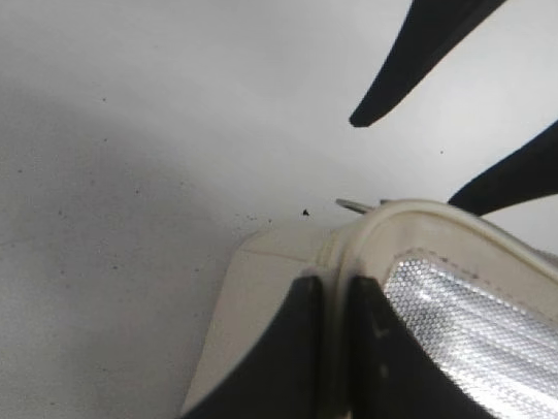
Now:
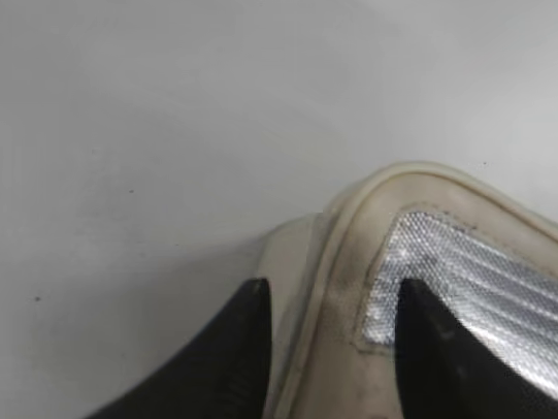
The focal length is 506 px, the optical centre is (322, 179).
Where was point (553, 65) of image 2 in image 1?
[503, 46]
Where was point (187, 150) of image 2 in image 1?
[109, 165]
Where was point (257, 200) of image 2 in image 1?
[196, 215]
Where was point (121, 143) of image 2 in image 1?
[30, 164]
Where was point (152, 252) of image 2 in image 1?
[76, 284]
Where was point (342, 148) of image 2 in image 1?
[288, 149]
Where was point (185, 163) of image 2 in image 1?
[108, 180]
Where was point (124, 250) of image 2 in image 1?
[43, 285]
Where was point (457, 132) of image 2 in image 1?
[409, 123]
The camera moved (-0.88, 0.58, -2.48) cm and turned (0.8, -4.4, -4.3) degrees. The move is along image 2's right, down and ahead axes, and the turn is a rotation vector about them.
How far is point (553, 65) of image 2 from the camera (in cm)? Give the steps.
Match in image 1: (503, 46)
Lens distortion: small
Without the rotation = (503, 46) rotated by (-0.8, 4.4, 4.3) degrees = (557, 65)
Shift in x = 557 - 553 = 4 px, too small to triangulate
Estimated depth ≈ 34.0 cm
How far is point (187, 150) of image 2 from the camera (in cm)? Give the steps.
Match in image 1: (109, 165)
Lens distortion: small
Without the rotation = (109, 165) rotated by (-0.8, 4.4, 4.3) degrees = (155, 158)
Shift in x = 155 - 187 = -32 px
Pixels from centre = 155 - 322 = -167 px
Depth = (focal length × move right - pixels from centre × move ahead) / shift = (506 × (-0.88) - (-167) × (-2.48)) / (-32) = (-445.28 - 414.16) / (-32) = -859.44 / (-32) = 26.9 cm
